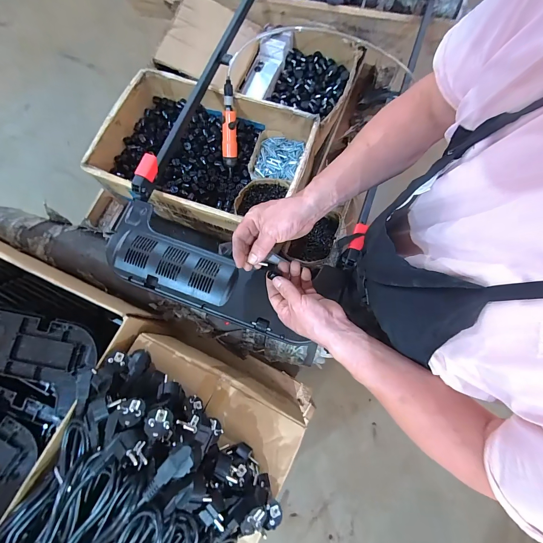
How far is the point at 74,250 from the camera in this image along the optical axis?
0.643 m

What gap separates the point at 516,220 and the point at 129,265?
58.9cm

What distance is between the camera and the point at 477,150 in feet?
0.910

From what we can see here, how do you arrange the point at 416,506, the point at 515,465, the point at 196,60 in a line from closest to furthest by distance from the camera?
the point at 515,465, the point at 196,60, the point at 416,506

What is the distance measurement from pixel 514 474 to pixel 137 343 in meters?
0.536

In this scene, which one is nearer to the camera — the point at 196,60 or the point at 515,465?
the point at 515,465

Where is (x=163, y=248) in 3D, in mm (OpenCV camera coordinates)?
(-217, -46, 588)

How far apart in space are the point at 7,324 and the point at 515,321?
800mm

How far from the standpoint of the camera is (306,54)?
37.60 inches

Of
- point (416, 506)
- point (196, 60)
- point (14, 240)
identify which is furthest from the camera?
point (416, 506)

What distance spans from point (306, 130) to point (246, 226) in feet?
1.568

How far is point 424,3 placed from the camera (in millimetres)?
822

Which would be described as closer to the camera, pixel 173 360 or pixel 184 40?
pixel 173 360

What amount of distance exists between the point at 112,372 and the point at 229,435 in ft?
0.719

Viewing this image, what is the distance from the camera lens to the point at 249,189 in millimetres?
806

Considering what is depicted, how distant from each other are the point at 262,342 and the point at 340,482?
1.087 m

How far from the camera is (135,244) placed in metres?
0.590

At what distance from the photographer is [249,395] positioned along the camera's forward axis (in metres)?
0.504

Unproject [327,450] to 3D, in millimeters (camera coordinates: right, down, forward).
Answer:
(257, 819, 1347)

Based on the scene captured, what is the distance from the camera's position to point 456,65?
1.094ft

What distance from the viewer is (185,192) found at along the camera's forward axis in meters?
0.823

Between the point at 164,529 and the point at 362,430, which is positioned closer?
the point at 164,529

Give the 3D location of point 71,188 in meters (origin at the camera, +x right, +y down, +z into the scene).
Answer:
(-1.347, -0.561, 1.981)
